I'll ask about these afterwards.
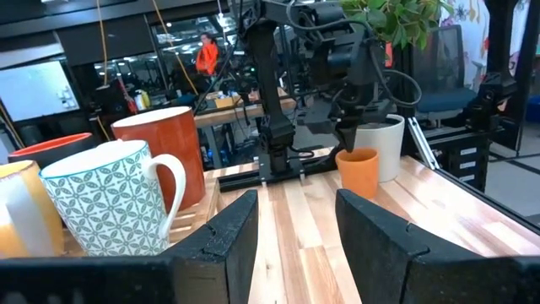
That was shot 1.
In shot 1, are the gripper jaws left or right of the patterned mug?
right

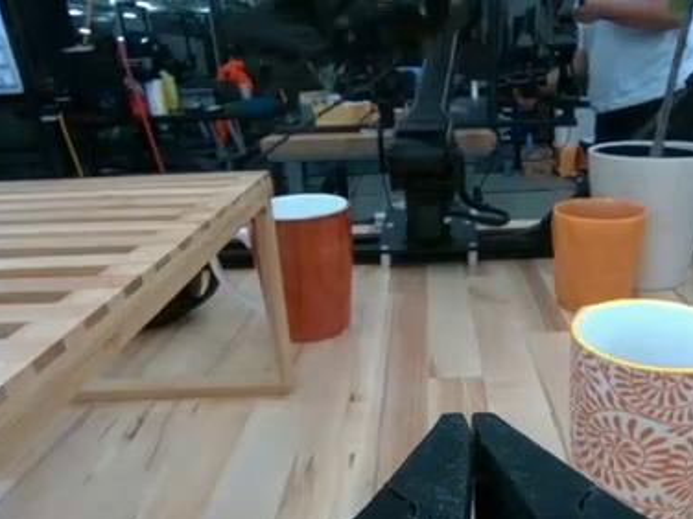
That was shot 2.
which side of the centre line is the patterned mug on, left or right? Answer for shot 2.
right

